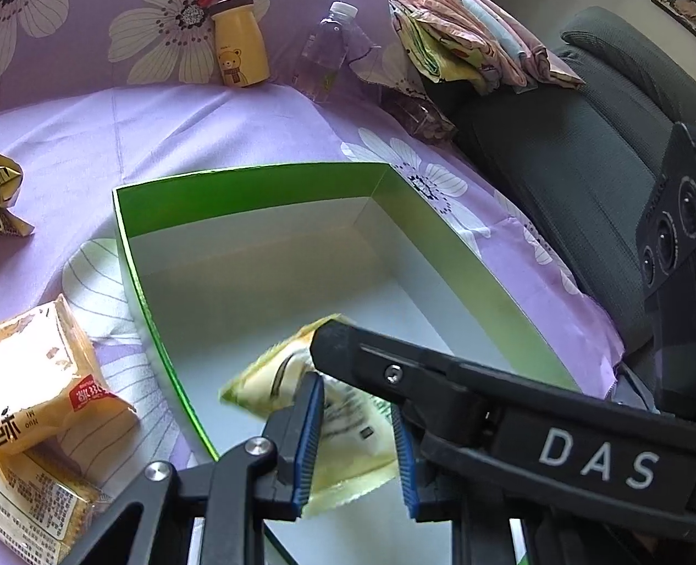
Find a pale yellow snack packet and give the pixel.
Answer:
(346,435)

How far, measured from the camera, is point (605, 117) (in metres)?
0.55

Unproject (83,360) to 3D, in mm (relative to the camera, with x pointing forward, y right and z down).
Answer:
(122, -127, 35)

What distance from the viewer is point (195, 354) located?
0.17m

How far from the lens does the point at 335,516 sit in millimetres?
144

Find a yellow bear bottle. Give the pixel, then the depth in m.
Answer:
(239, 42), 0.353 m

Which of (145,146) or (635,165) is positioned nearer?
(145,146)

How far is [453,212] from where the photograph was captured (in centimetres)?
43.7

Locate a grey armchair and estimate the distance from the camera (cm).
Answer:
(583, 160), 54.6 cm

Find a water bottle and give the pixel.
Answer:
(327, 50)

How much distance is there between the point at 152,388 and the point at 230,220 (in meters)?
0.11

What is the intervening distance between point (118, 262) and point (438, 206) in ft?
1.20

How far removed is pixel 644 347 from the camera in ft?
1.63

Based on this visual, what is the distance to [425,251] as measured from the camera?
0.809 feet

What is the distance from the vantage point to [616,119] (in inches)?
21.33

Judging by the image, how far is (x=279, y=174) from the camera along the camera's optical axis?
19.4 centimetres

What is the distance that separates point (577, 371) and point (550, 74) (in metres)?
0.62

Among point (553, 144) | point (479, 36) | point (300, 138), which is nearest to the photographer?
point (300, 138)

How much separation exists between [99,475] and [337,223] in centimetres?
24.1

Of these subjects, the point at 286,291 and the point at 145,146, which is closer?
the point at 286,291

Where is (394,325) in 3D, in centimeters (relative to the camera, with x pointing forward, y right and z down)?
(24.4, 3.4, 3.1)

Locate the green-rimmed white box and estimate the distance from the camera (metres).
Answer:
[253,182], 0.187 metres
